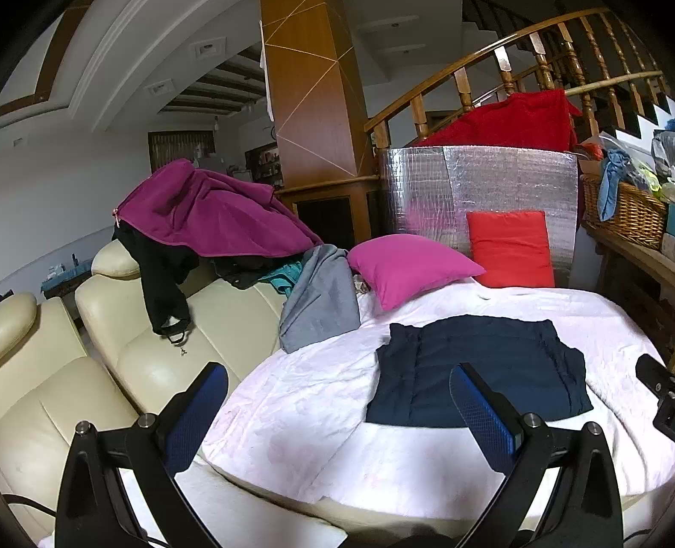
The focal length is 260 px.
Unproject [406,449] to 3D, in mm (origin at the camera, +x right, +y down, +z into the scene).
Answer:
(121, 302, 370)

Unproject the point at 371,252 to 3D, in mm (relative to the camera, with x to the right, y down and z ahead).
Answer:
(111, -70, 864)

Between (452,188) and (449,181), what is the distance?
35mm

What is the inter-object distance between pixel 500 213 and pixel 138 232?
134.7cm

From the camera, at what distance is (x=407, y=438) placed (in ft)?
1.28

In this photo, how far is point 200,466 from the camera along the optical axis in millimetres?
396

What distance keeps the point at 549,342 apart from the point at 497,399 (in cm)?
58.9

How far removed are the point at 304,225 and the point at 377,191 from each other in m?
0.41

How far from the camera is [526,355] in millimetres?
437

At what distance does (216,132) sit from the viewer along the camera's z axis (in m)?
4.13

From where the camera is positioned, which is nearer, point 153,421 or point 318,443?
point 153,421

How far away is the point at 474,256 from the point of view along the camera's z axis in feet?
3.33

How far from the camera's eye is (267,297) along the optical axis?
0.79 metres

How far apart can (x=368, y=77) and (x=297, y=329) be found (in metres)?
4.50

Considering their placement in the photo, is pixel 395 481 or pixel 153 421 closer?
pixel 153 421

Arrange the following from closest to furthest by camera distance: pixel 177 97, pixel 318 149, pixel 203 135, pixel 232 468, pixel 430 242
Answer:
pixel 232 468
pixel 430 242
pixel 318 149
pixel 177 97
pixel 203 135

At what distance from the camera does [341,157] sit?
3.416 ft

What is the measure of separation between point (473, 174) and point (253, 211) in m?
0.95

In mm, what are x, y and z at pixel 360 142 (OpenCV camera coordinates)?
(106, -609, 1100)

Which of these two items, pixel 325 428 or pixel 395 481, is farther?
pixel 325 428

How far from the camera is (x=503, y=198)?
100.0 cm

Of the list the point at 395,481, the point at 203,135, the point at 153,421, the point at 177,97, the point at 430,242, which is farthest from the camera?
the point at 203,135

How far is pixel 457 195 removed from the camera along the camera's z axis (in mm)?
1091
